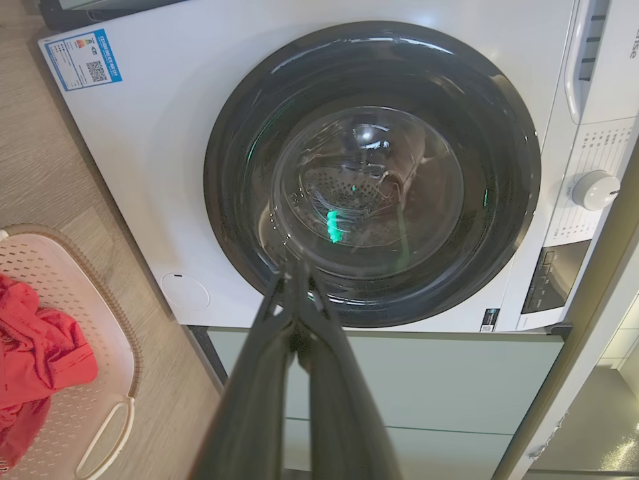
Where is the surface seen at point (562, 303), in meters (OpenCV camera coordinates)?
(0.454, 0.118, 0.622)

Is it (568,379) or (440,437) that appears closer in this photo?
(568,379)

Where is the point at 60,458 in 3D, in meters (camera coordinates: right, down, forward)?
(-0.324, 0.274, 0.381)

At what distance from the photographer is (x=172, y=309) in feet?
2.433

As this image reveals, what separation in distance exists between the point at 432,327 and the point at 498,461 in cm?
70.2

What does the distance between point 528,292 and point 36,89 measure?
2.925 ft

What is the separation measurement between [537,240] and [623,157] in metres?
0.160

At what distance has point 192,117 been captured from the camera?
46.7 cm

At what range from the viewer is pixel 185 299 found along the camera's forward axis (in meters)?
0.714

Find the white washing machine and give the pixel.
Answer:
[146,133]

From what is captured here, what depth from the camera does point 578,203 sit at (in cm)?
49.0

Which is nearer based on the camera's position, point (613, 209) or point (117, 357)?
point (117, 357)

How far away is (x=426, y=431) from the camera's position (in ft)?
3.117

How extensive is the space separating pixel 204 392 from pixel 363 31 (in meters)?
0.970

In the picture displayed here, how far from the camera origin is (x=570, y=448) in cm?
120.8

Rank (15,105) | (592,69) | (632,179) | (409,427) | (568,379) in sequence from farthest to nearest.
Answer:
(409,427), (568,379), (632,179), (15,105), (592,69)

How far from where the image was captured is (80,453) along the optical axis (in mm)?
390

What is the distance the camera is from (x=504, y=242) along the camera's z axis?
1.643 ft
